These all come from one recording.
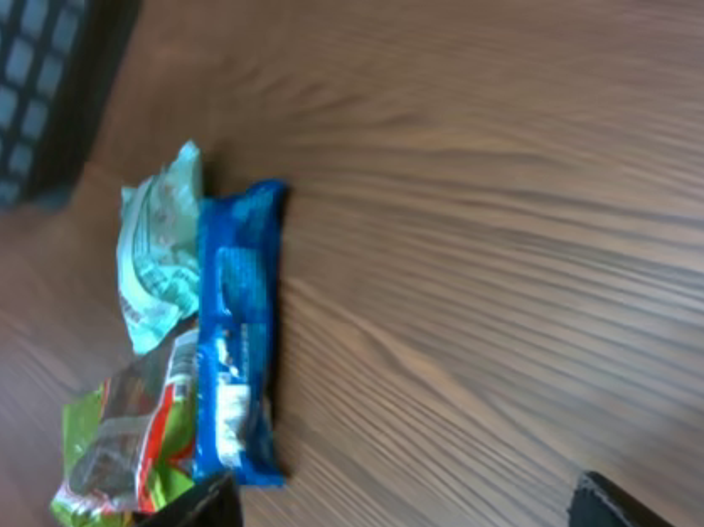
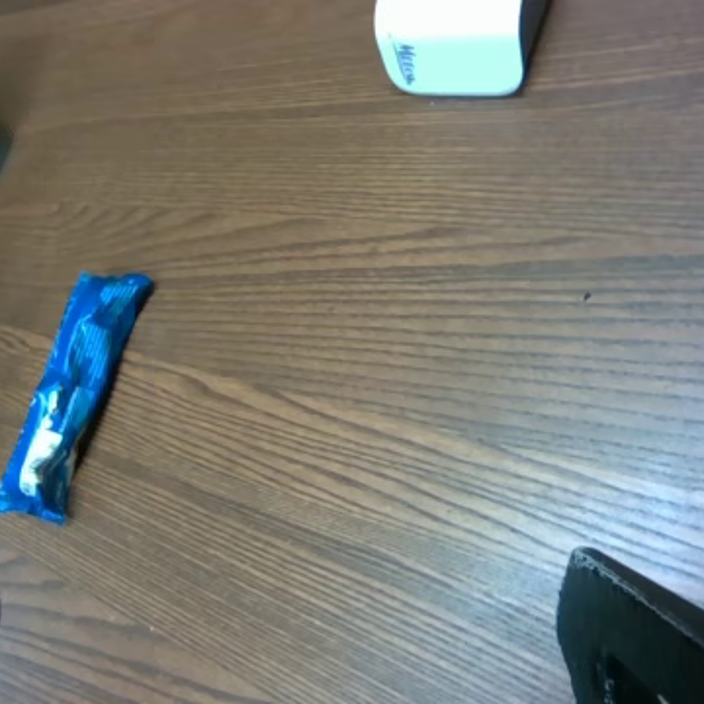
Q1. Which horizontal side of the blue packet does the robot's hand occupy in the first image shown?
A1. Right.

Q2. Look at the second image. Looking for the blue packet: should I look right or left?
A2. Left.

